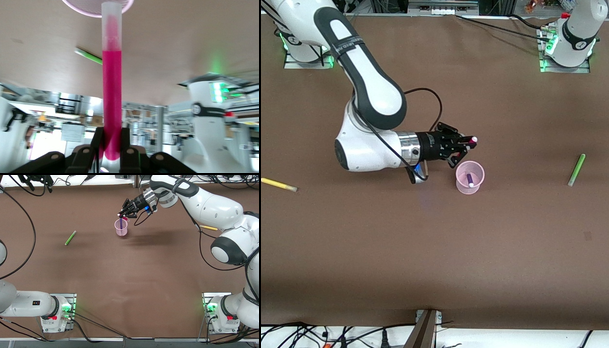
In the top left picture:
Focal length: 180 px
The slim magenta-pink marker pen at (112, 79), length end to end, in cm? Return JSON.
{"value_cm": 12.3}

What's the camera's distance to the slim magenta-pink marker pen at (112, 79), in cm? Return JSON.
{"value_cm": 13.4}

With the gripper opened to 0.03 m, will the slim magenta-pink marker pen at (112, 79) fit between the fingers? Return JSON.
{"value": true}

